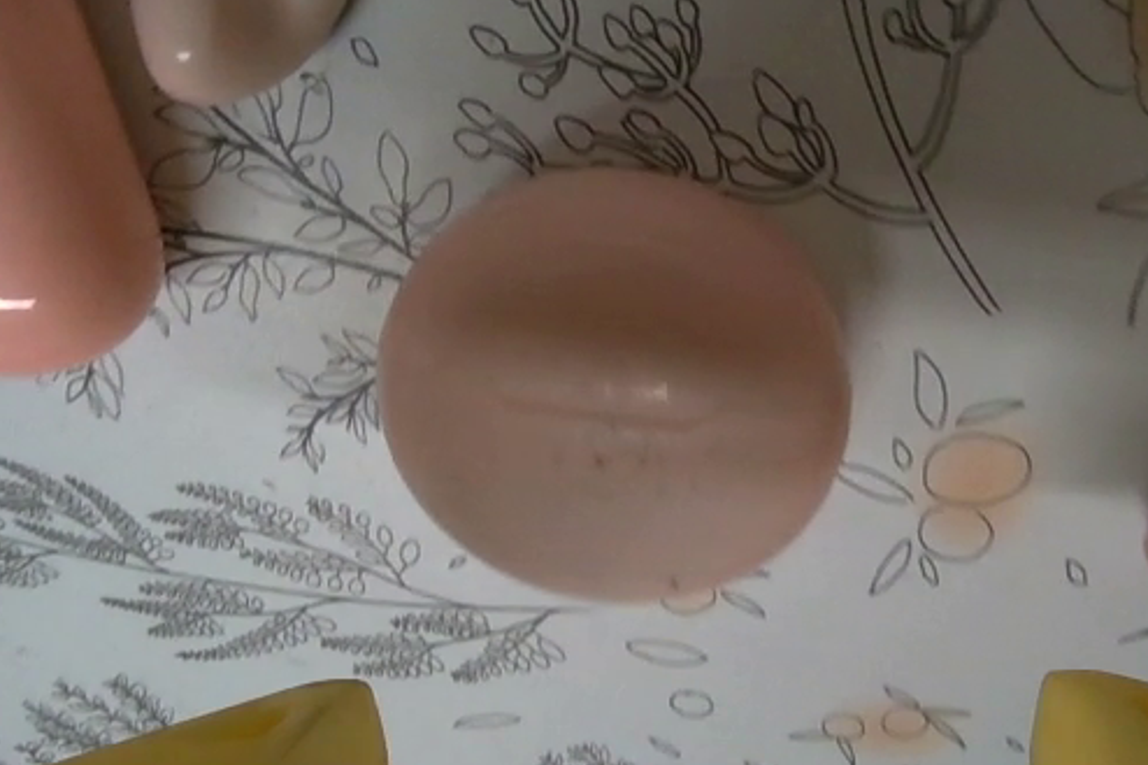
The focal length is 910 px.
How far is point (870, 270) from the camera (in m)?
0.099
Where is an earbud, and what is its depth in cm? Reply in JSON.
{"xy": [221, 29], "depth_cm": 8.4}
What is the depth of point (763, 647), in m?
0.129
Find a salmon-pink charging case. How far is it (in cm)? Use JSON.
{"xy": [614, 382], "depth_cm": 8.5}
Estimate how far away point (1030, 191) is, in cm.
9.3
